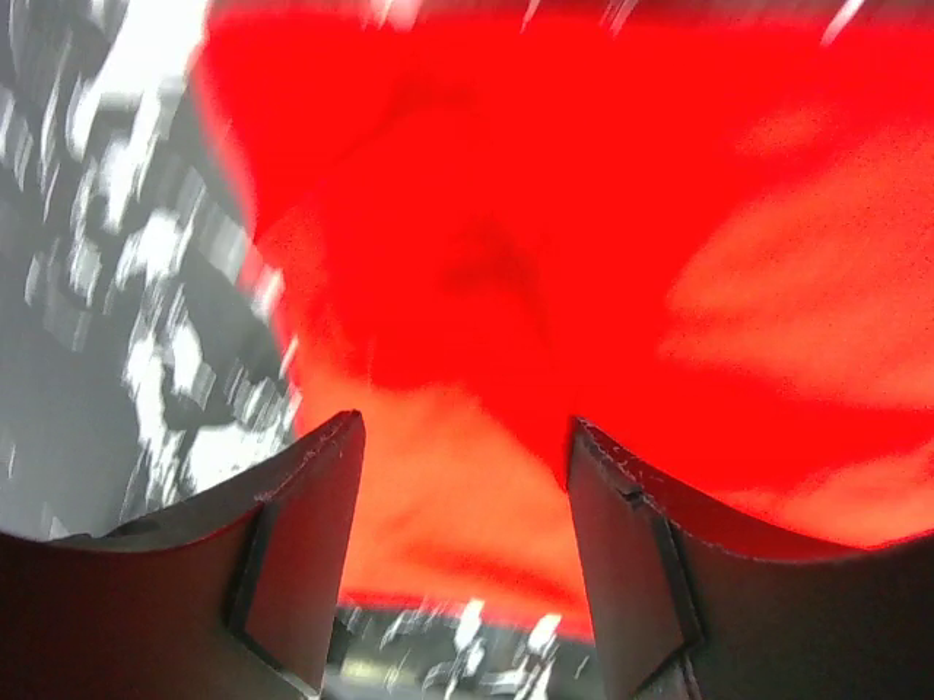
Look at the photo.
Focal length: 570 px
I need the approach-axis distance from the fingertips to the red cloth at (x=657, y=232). 3.1 centimetres
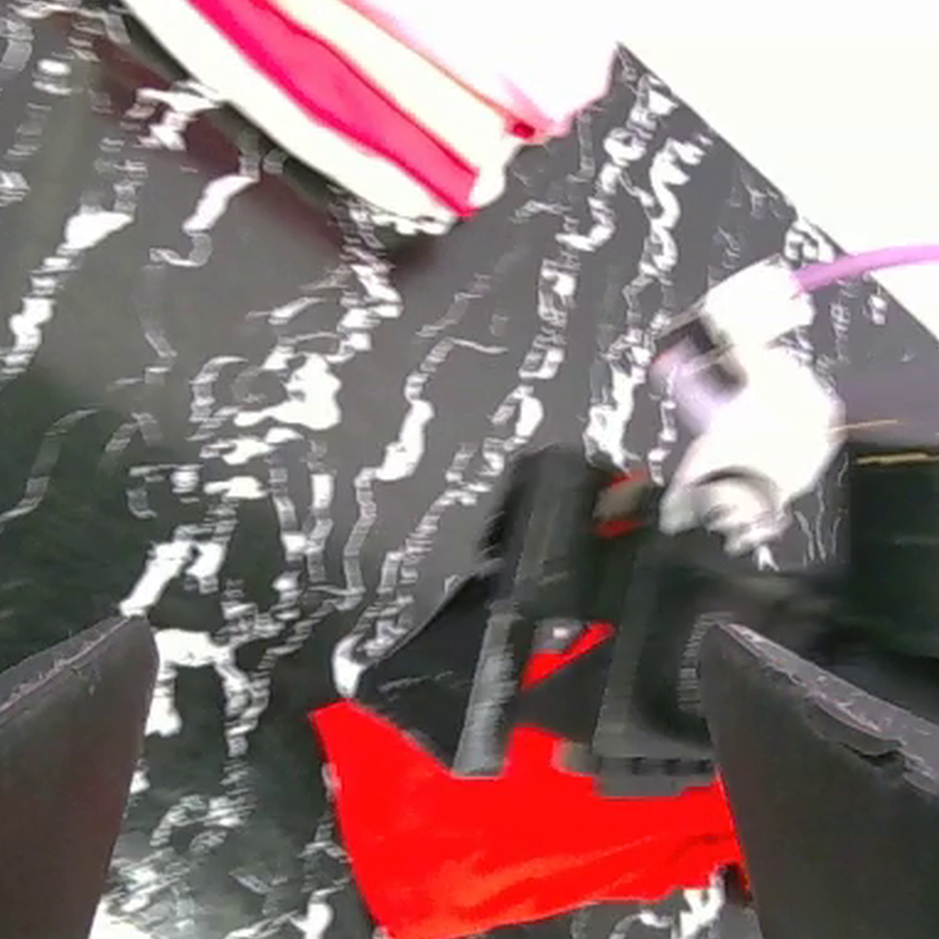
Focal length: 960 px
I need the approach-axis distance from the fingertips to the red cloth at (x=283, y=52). 40.5 centimetres
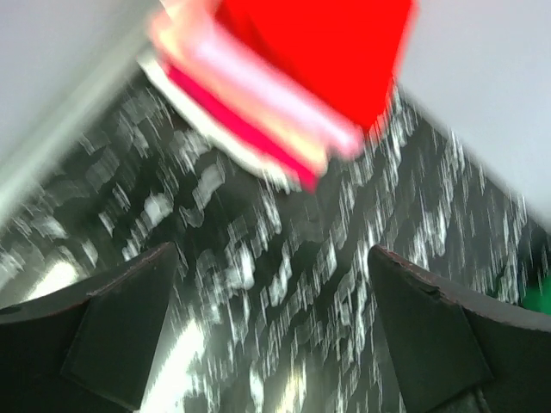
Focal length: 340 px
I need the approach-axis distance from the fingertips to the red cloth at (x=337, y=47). 29.5 centimetres
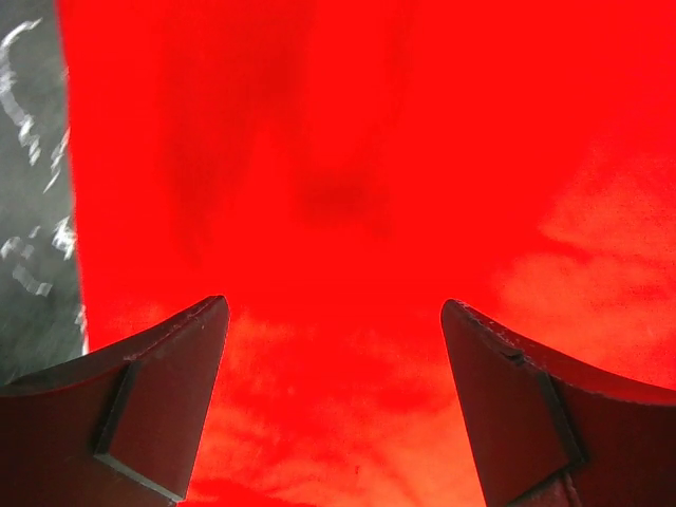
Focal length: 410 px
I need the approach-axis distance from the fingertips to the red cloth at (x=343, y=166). 3.7 centimetres
